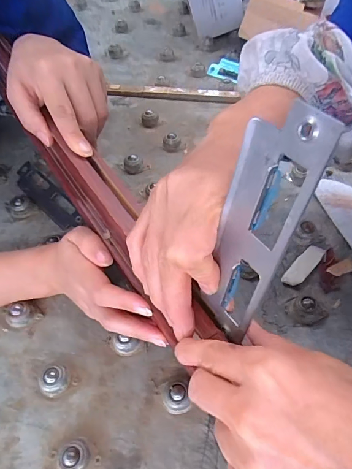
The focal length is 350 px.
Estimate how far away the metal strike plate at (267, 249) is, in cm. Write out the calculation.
Opposite edges: (308, 104), (209, 311)
Real span ≈ 11.1 cm
Span in pixels = √((308 - 209)² + (311 - 104)²) = 229 px
Depth = focal length × real span / span in pixels = 350 × 11.1 / 229 = 17.0 cm
